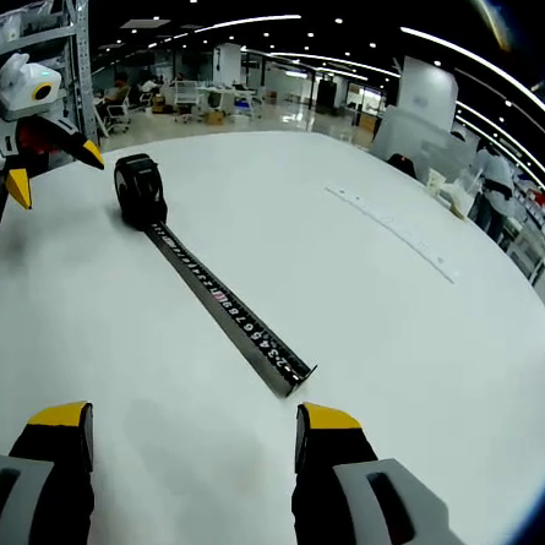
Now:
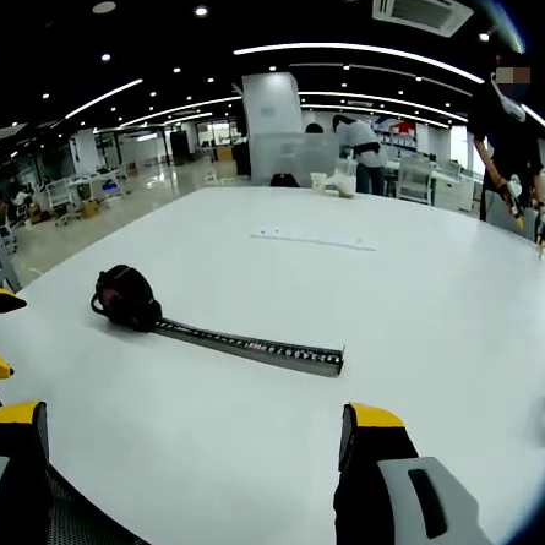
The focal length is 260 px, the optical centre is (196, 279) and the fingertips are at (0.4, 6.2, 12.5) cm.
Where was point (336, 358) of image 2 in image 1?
[295, 374]
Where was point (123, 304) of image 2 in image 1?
[128, 192]
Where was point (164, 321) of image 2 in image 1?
[162, 226]
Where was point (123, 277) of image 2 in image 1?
[134, 165]
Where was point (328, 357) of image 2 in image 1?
[289, 365]
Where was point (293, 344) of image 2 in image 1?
[261, 321]
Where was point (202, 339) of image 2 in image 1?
[179, 261]
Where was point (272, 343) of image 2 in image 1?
[240, 305]
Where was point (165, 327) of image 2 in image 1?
[158, 232]
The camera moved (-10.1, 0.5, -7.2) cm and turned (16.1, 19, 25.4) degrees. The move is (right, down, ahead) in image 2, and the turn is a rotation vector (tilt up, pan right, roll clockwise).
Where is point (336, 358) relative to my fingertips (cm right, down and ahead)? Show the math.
Match in image 1: (295, 374)
Lens distortion: too large to triangulate
Depth: about 24.0 cm
Right of the camera: about 14.9 cm
Down from the camera: about 8.5 cm
From the fingertips = (right, down, depth) - fingertips = (14.9, 8.5, 24.0) - (0.4, 6.2, 12.5) = (14.5, 2.3, 11.5) cm
Between the fingers? no
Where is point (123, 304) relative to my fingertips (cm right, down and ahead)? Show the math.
Match in image 1: (128, 192)
Lens distortion: small
Without the rotation = (128, 192) rotated by (-16.1, -19, -25.4) degrees = (10, 321)
Parallax in x = 10 - 123 = -113 px
Pixels from centre = 10 - 196 = -186 px
Depth = (focal length * move right - pixels from centre * move ahead) / parallax = (260 * (-10.1) - (-186) * (-7.2)) / (-113) = (-2626 - 1339.2) / (-113) = -3965.2 / (-113) = 35.1 cm
Right of the camera: about -10.3 cm
Down from the camera: about 3.4 cm
From the fingertips = (right, down, depth) - fingertips = (-10.3, 3.4, 35.1) - (0.4, 6.2, 12.5) = (-10.7, -2.8, 22.6) cm
Between the fingers? no
